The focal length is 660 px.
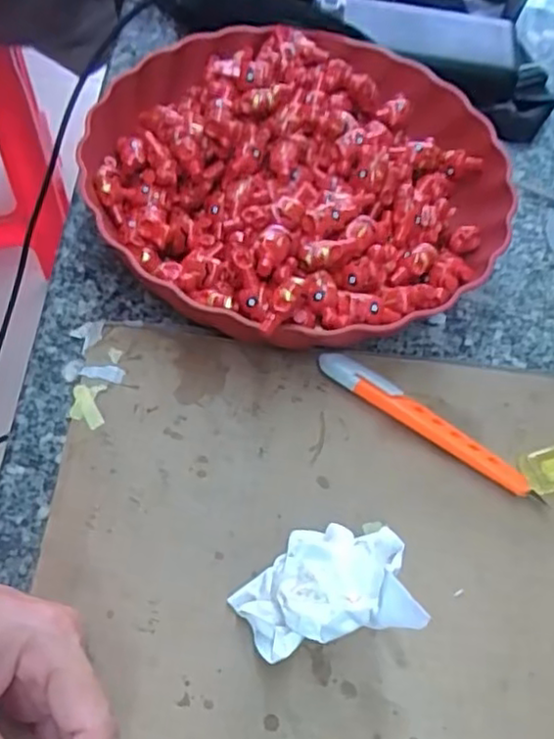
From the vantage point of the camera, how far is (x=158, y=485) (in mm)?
321

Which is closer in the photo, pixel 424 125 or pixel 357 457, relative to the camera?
pixel 357 457

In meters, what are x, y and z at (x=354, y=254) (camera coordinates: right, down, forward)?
(0.039, -0.059, 0.369)

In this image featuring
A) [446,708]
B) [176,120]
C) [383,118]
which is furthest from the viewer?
[383,118]

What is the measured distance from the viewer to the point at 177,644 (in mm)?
280

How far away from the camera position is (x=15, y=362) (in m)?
1.38

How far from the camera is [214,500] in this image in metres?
0.32

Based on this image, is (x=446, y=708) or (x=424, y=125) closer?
(x=446, y=708)

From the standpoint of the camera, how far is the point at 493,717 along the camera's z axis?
0.28m

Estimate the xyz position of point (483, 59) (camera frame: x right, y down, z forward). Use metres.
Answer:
(0.144, -0.219, 0.524)

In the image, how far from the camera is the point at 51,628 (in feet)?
0.71

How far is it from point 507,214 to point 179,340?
0.20m

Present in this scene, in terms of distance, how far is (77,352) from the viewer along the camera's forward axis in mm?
363

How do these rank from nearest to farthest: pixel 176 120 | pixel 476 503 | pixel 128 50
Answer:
pixel 476 503 → pixel 176 120 → pixel 128 50

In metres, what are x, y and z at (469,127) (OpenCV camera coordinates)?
(0.115, -0.145, 0.440)

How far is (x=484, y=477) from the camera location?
1.127 feet

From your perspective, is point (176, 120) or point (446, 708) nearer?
point (446, 708)

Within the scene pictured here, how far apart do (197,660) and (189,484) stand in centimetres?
8.5

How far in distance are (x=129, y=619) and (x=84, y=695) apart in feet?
0.25

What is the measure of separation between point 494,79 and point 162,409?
356mm

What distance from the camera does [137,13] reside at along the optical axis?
0.55 meters

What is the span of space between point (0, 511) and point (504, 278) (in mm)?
329

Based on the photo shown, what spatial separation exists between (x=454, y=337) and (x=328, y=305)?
3.80 inches
